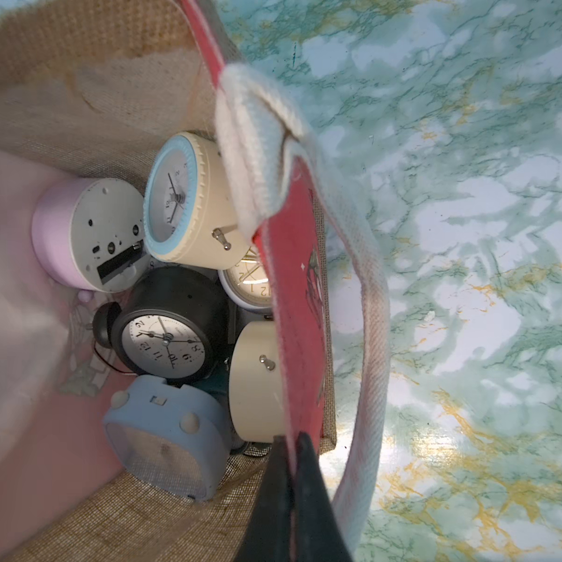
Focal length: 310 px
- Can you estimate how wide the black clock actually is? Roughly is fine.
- The black clock has a width of 8 centimetres.
